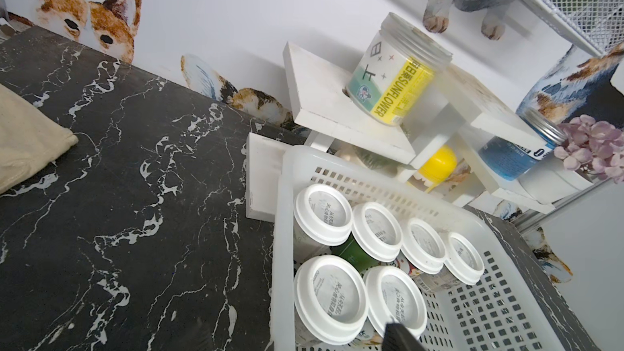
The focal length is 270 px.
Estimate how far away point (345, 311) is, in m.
0.23
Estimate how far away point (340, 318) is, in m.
0.23
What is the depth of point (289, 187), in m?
0.27
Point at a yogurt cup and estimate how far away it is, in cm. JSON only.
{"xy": [330, 292], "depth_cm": 23.7}
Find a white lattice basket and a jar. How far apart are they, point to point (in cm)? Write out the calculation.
White lattice basket: at (491, 340), depth ~ 34.9 cm
Jar: at (402, 58), depth ~ 27.6 cm
Offset across the image ~ 34.0 cm
Depth offset = 34.9 - 27.6 = 7.3 cm
Distance = sqrt(offset across the image**2 + depth offset**2) = sqrt(34.0**2 + 7.3**2) = 34.8 cm
